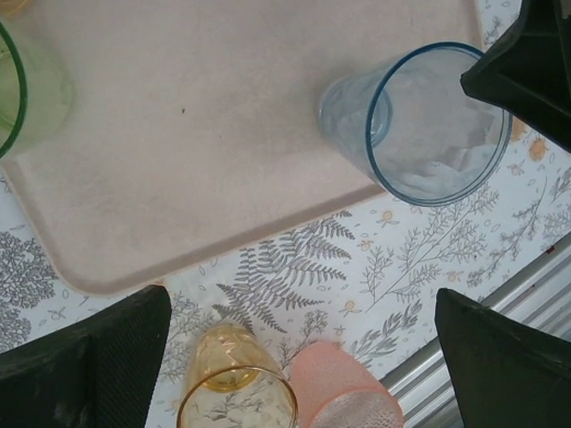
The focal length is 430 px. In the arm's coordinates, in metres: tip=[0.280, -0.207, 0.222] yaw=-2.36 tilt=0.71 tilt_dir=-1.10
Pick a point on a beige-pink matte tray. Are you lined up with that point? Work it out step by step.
Beige-pink matte tray: at (190, 153)
Where the gripper would land, going straight down: (239, 214)
Offset right in the picture ~ -0.036 m
Offset up in the picture ~ 0.049 m
Picture right, in the arm's axes = (cos(yaw), sin(yaw)) = (cos(-2.36), sin(-2.36)) = (-0.710, -0.704)
Picture up, in the arm's axes = (-sin(yaw), cos(yaw)) = (0.704, -0.710)
Move = offset right * picture right + offset up * picture up = -0.036 * (-0.710, -0.704) + 0.049 * (0.704, -0.710) = (0.060, -0.009) m
Target = tip + move = (0.280, -0.207) + (0.060, -0.009) = (0.340, -0.216) m
Length of the move = sqrt(0.060**2 + (-0.009)**2) = 0.061 m
Lined up (within 0.02 m)? 0.061 >= 0.02, so no
